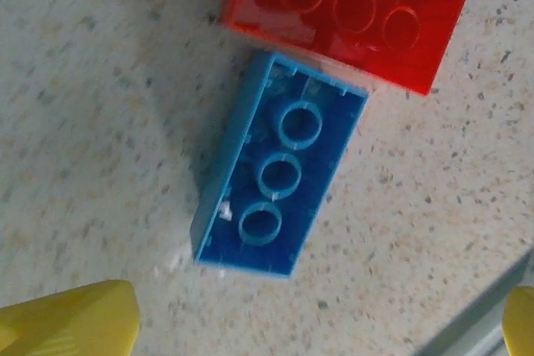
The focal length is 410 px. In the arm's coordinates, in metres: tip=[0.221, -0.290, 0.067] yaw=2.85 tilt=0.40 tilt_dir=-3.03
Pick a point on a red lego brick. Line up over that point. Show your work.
Red lego brick: at (345, 10)
Where the gripper would land: (278, 235)
Gap right in the picture ≈ 0.020 m
Gap up in the picture ≈ 0.065 m
Picture right, in the arm's axes = (cos(yaw), sin(yaw)) = (cos(2.85), sin(2.85)) = (-0.958, 0.287)
Picture up, in the arm's axes = (-sin(yaw), cos(yaw)) = (-0.287, -0.958)
Move = gap right × picture right + gap up × picture up = 0.020 × (-0.958, 0.287) + 0.065 × (-0.287, -0.958) = (-0.038, -0.057) m
New position = tip + move = (0.221, -0.290) + (-0.038, -0.057) = (0.183, -0.347) m
Length of the move = √((-0.038)² + (-0.057)²) = 0.069 m
Lined up already (within 0.02 m)? 0.069 ≥ 0.02, so no
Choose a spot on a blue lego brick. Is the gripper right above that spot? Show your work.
Blue lego brick: at (277, 179)
Where the gripper would land: (278, 235)
Gap right in the picture ≈ 0.001 m
Gap up in the picture ≈ 0.018 m
Picture right, in the arm's axes = (cos(yaw), sin(yaw)) = (cos(2.85), sin(2.85)) = (-0.958, 0.287)
Picture up, in the arm's axes = (-sin(yaw), cos(yaw)) = (-0.287, -0.958)
Move = gap right × picture right + gap up × picture up = 0.001 × (-0.958, 0.287) + 0.018 × (-0.287, -0.958) = (-0.006, -0.017) m
New position = tip + move = (0.221, -0.290) + (-0.006, -0.017) = (0.215, -0.307) m
Length of the move = √((-0.006)² + (-0.017)²) = 0.018 m
Lined up (within 0.02 m)? 0.018 < 0.02, so yes
